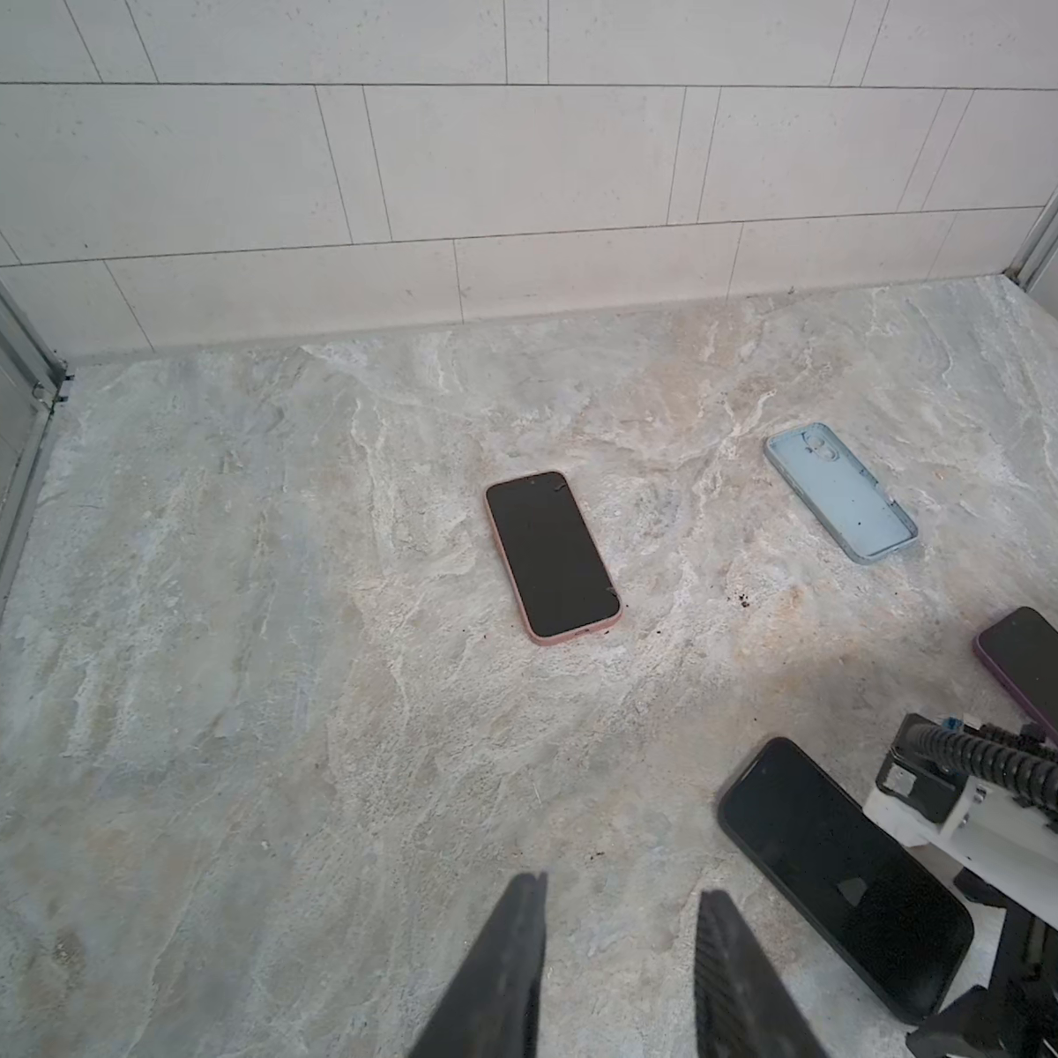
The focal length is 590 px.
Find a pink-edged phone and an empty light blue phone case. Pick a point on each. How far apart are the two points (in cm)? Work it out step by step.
Pink-edged phone: at (551, 557), depth ≈ 46.1 cm
Empty light blue phone case: at (842, 491), depth ≈ 54.6 cm
Difference across the image ≈ 26.6 cm
Depth difference = 54.6 - 46.1 = 8.5 cm
Total distance = √(difference across the image² + depth difference²) = √(26.6² + 8.5²) = 27.9 cm
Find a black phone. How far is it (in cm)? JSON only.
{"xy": [842, 866], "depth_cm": 36.0}
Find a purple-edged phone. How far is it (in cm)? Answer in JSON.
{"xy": [1054, 672], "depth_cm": 45.0}
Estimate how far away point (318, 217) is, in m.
0.552
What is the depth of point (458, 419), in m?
0.553
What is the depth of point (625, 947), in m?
0.329
